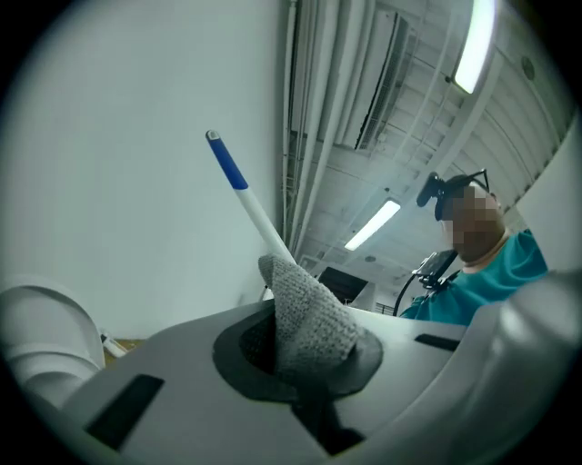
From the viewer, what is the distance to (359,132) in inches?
39.70

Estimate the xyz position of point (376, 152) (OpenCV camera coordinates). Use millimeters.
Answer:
(982, -924, 1276)

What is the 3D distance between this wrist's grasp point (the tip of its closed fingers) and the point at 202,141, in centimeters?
77.7

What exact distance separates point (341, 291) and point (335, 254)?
142.7cm

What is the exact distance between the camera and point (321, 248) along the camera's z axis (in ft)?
10.594

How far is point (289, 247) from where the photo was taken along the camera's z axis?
3.187 metres

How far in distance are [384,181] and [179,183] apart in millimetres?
2028

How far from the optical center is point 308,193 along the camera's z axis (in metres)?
1.921

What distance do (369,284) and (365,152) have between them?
3.389 m

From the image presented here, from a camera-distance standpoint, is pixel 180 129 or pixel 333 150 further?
pixel 333 150

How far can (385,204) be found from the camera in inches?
54.08

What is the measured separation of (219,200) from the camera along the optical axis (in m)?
0.853

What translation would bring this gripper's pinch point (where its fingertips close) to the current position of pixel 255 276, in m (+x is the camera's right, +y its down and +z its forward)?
(-0.647, 0.755, 2.327)

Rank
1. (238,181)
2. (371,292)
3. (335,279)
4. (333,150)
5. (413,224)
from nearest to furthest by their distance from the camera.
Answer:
(238,181), (333,150), (413,224), (371,292), (335,279)

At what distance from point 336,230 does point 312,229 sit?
0.515 metres

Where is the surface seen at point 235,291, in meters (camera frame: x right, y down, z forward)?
(-0.733, 0.784, 1.697)

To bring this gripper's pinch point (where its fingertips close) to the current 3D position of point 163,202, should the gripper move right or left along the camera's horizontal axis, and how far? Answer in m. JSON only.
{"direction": "left", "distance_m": 0.562}

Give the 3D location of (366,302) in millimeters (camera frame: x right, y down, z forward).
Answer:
(2011, 1823, 3071)

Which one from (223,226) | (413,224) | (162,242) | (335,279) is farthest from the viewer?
(335,279)

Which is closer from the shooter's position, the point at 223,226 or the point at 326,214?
the point at 223,226

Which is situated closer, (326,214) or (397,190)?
(397,190)

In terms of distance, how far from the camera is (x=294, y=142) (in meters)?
1.345

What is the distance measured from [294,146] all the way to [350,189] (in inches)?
38.19

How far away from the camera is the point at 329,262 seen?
336.9 centimetres

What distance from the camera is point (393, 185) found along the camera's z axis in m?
1.480

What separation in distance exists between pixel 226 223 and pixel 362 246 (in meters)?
2.341

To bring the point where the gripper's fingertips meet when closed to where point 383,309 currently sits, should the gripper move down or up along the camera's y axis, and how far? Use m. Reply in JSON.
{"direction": "down", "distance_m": 2.479}
